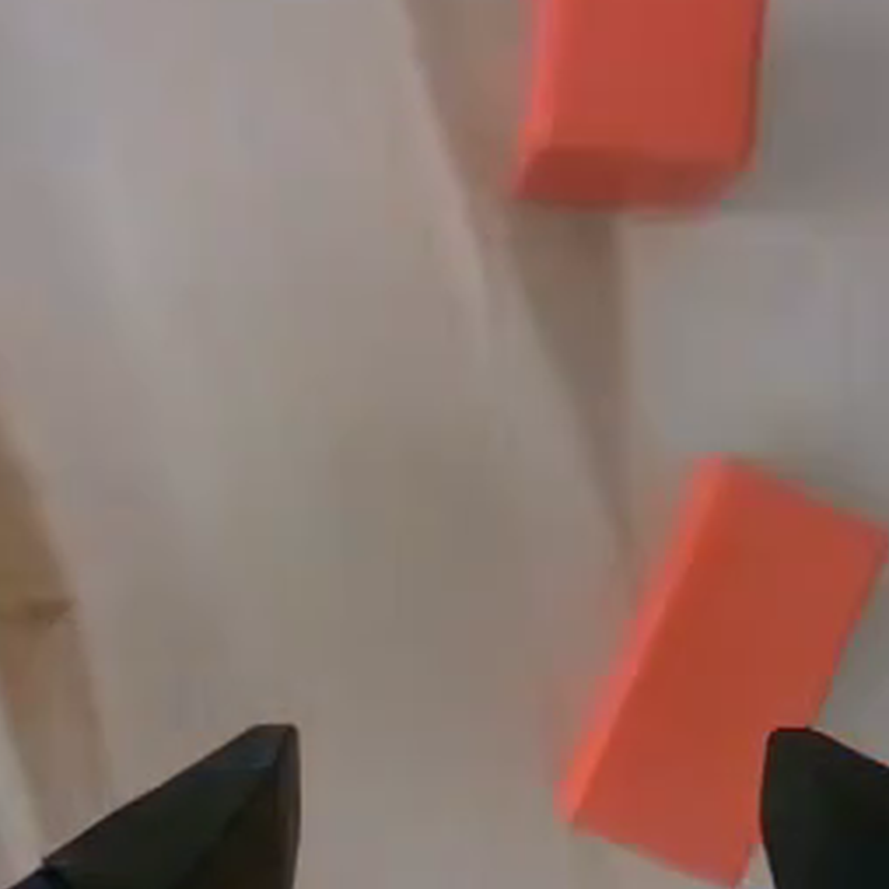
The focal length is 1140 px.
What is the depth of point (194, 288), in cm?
17.5
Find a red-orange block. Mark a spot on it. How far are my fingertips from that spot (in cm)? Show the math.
Where the fingertips would meet: at (553, 785), depth: about 11.0 cm
Red-orange block: at (764, 582), depth: about 16.6 cm
Forward = object depth - fingertip depth = 16.6 - 11.0 = 5.6 cm
Right of the fingertips: about 3.6 cm
Down from the fingertips: about -2.0 cm
Total distance = sqrt(forward^2 + right^2 + down^2) = sqrt(5.6^2 + 3.6^2 + (-2.0)^2) = 7.0 cm
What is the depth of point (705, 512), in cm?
16.6
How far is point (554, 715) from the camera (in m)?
0.183
